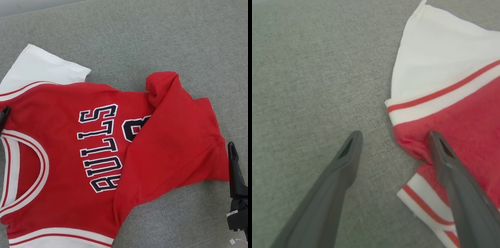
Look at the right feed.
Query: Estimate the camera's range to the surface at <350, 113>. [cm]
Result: The surface at <350, 113> sits 10.9 centimeters from the camera.
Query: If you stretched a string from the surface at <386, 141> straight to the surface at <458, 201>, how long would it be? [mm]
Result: distance from the surface at <386, 141> to the surface at <458, 201> is roughly 52 millimeters
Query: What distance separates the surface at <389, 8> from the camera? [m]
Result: Measured from the camera, the surface at <389, 8> is 0.165 meters away.
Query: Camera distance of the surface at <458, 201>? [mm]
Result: The estimated depth of the surface at <458, 201> from the camera is 64 millimeters.
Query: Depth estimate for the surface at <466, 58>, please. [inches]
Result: The z-distance from the camera to the surface at <466, 58> is 5.4 inches.
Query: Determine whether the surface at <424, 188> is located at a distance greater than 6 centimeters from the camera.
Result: yes
